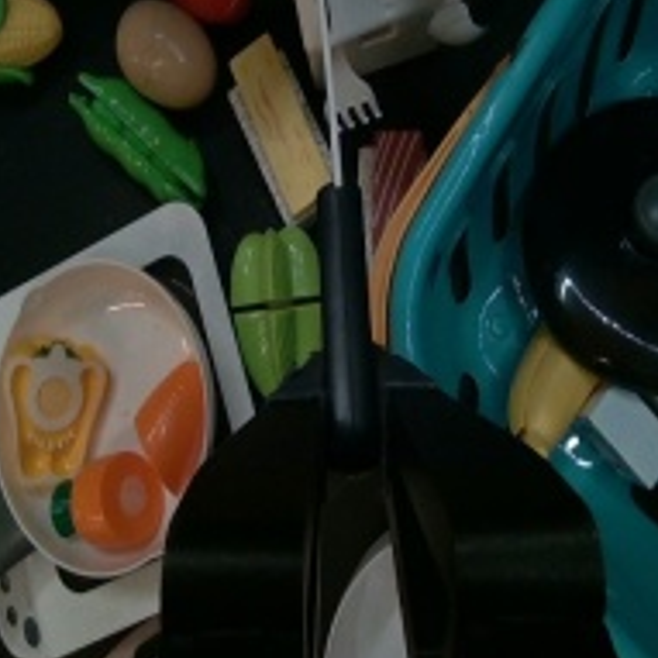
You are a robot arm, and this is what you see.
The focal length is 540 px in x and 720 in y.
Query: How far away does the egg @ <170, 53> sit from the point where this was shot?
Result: 279 mm.
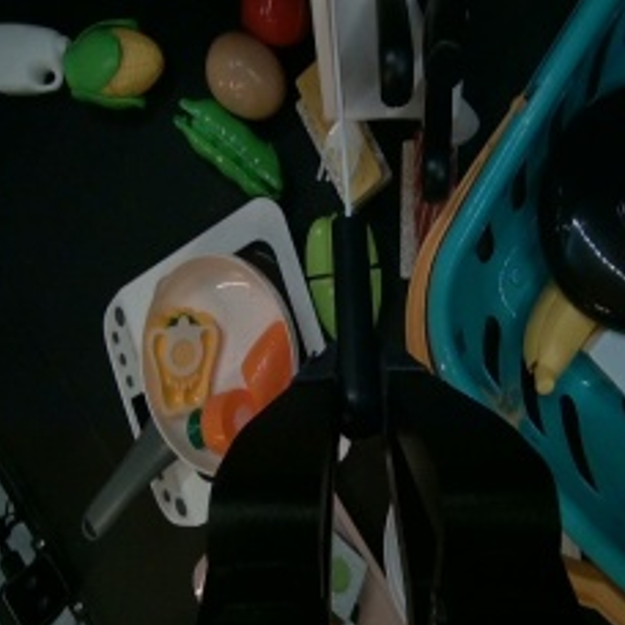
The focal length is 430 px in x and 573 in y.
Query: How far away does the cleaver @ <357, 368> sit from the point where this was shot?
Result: 111 mm.
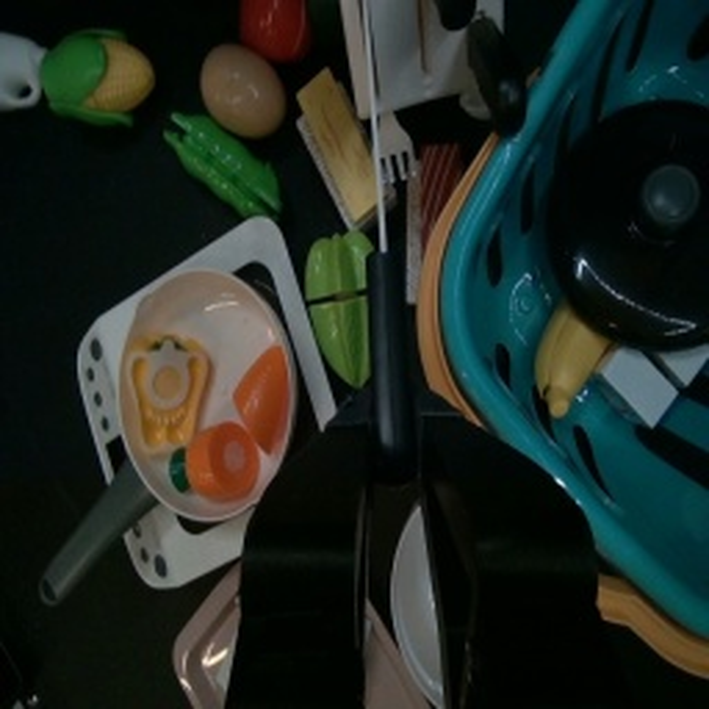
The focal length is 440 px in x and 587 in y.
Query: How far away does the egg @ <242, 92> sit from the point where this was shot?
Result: 273 mm.
